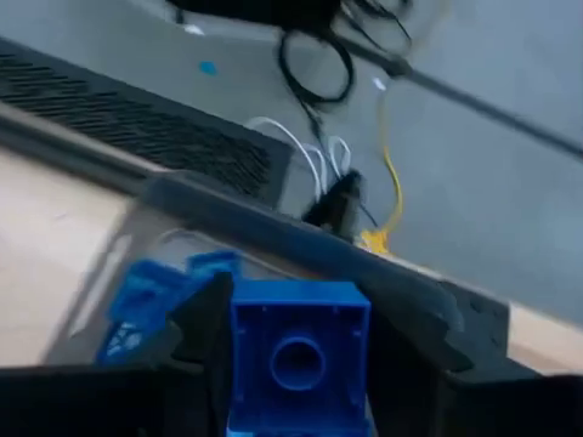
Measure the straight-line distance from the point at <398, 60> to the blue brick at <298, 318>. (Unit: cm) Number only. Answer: 169.3
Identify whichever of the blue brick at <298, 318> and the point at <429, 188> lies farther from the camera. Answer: point at <429, 188>
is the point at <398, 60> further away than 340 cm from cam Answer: no
